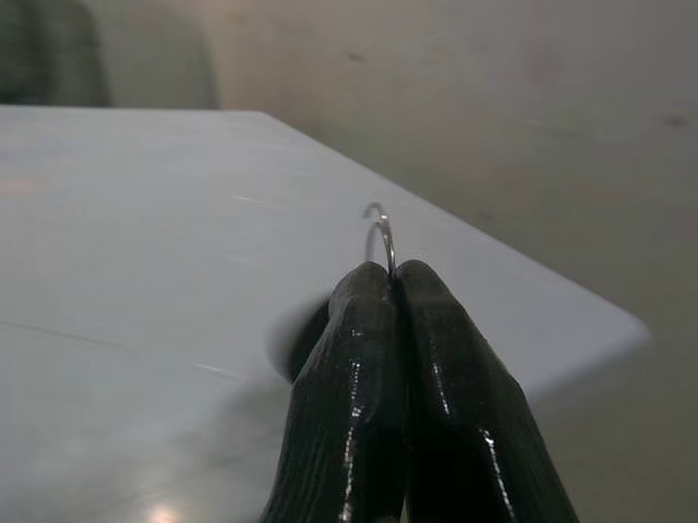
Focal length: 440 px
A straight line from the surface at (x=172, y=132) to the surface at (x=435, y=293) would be 884 mm long.
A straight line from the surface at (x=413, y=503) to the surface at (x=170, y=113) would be 908 mm long.
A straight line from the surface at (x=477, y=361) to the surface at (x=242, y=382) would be 181 mm long.
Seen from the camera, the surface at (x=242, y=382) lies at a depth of 223 mm.
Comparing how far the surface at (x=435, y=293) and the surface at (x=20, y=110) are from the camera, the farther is the surface at (x=20, y=110).
